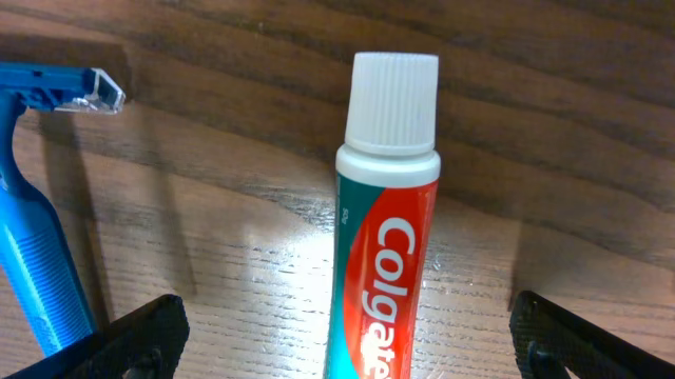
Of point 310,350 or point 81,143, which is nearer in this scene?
point 81,143

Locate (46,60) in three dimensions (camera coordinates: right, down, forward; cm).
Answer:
(-6.8, -3.0, 7.9)

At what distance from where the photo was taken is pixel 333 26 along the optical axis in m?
0.074

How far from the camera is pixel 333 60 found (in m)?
0.077

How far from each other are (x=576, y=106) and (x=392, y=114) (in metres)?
0.048

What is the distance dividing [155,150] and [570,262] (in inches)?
4.49

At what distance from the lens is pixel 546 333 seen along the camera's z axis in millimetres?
79

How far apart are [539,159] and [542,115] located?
0.011 meters

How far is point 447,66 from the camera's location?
76mm

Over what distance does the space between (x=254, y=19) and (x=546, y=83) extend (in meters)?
0.067

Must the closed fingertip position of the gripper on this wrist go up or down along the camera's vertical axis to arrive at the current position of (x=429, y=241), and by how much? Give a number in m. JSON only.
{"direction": "up", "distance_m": 0.020}

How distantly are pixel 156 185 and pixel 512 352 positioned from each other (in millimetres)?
115

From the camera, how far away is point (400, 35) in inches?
2.93

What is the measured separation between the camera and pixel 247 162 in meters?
0.086

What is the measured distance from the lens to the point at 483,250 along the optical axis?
0.305ft

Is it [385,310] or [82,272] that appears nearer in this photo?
[385,310]

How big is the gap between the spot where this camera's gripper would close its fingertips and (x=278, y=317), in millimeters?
20

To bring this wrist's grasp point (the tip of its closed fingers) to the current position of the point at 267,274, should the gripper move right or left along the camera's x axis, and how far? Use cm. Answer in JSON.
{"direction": "left", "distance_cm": 2.0}

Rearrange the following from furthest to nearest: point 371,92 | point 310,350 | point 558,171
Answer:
point 310,350, point 558,171, point 371,92

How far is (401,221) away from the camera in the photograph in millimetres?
67

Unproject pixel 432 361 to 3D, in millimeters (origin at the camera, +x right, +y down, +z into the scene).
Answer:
(30, 55, 108)

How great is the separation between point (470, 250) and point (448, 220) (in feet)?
0.037

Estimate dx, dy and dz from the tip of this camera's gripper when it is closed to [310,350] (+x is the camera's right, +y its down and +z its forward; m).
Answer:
(-0.008, 0.017, 0.013)

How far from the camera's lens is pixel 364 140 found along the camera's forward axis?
65 mm

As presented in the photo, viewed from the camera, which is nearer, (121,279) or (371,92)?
(371,92)

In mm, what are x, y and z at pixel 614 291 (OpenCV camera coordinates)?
(78, 29, 96)

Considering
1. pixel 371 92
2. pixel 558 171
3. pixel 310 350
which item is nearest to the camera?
pixel 371 92
